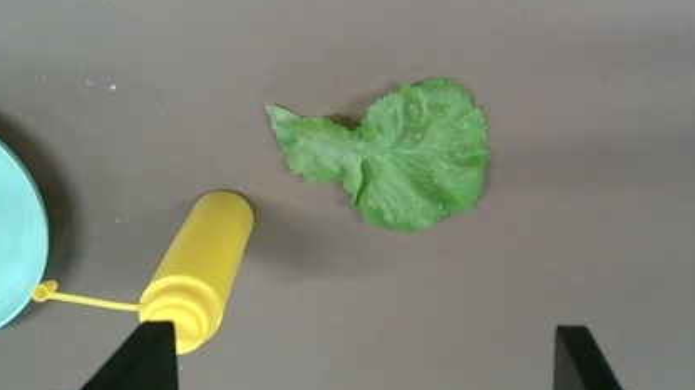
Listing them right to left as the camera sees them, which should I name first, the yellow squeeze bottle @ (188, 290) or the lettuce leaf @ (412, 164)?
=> the lettuce leaf
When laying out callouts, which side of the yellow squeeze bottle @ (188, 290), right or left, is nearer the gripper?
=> right
